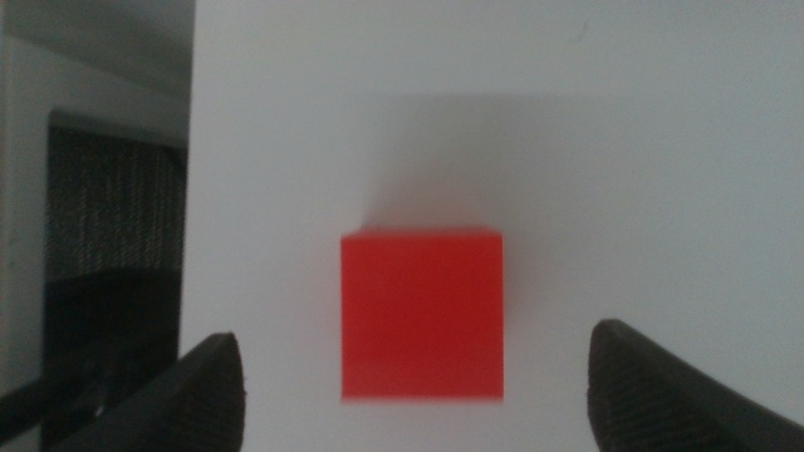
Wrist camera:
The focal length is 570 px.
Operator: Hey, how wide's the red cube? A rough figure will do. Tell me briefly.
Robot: My estimate is 2 inches.
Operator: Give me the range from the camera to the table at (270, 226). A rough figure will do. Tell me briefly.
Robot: The camera is 9 inches from the table.
